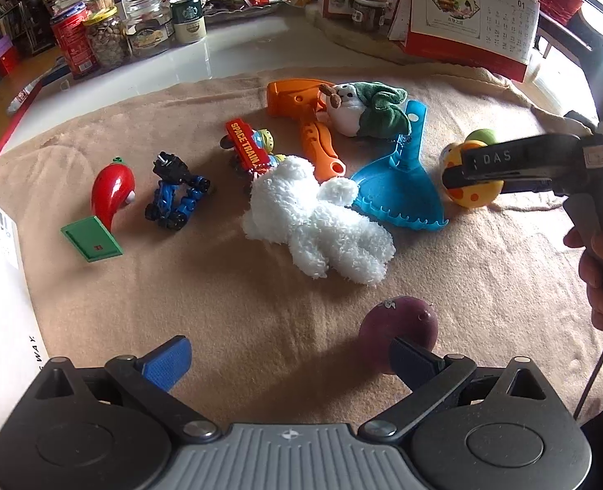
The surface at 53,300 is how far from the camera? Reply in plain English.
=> I'd estimate 21.4 centimeters.
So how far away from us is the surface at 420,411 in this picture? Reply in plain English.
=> Roughly 6.4 centimeters from the viewpoint.
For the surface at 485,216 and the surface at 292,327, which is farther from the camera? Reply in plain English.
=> The more distant is the surface at 485,216.
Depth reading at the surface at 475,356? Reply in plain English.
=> The camera is 20.8 centimeters from the surface at 475,356.
